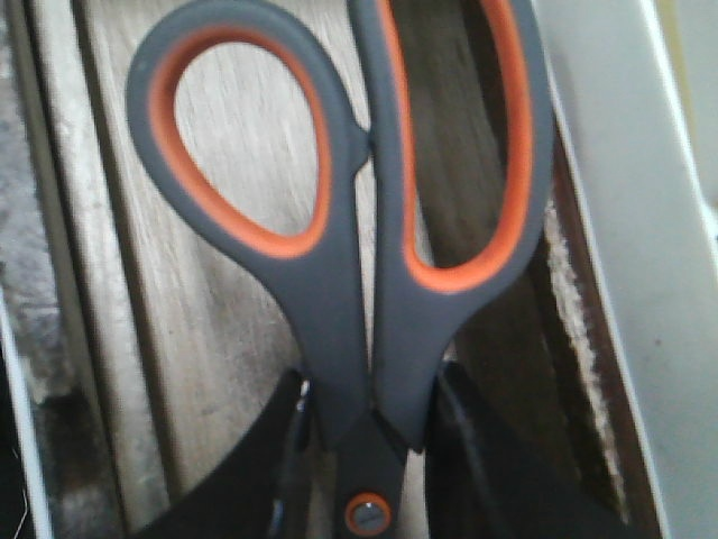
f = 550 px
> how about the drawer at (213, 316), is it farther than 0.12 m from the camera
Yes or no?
yes
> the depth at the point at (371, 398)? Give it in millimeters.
~112 mm
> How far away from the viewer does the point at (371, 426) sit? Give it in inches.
~4.5 in
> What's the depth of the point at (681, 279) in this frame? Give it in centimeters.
~11.1 cm
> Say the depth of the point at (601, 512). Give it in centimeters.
~6.5 cm
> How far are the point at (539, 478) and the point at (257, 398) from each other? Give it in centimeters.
~11.2 cm
